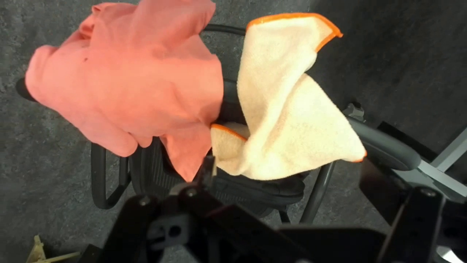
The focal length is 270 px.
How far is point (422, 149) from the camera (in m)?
1.351
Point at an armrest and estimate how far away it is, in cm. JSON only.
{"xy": [387, 143], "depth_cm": 30.5}
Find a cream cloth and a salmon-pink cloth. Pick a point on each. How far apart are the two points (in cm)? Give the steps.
Cream cloth: pixel (288, 113), depth ≈ 26.4 cm
Salmon-pink cloth: pixel (135, 80), depth ≈ 24.1 cm
Gap across the image ≈ 14.5 cm
Depth gap = 26.4 − 24.1 = 2.3 cm
Distance = √(gap across the image² + depth gap²) = √(14.5² + 2.3²) = 14.7 cm
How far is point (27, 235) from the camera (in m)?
1.646
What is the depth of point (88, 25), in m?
0.292
